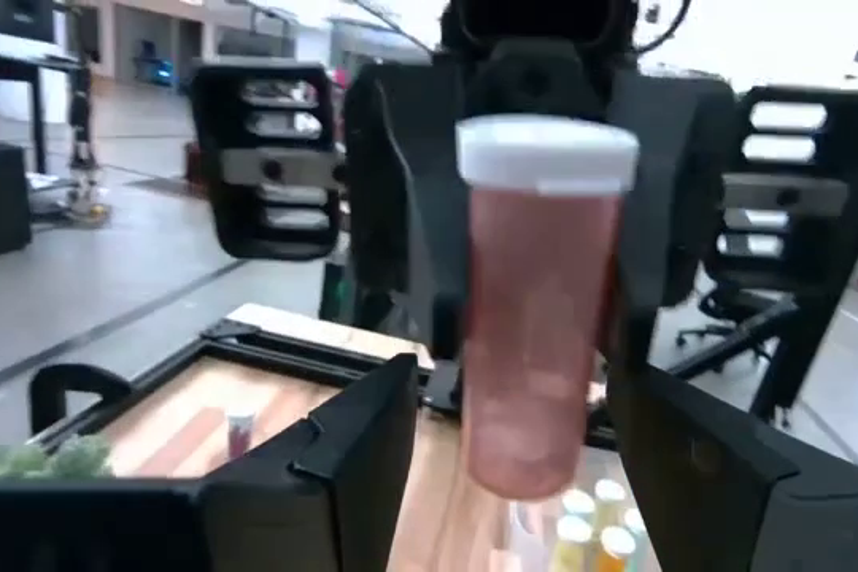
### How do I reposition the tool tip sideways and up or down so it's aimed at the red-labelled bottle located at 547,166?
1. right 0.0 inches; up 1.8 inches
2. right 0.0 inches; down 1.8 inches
1

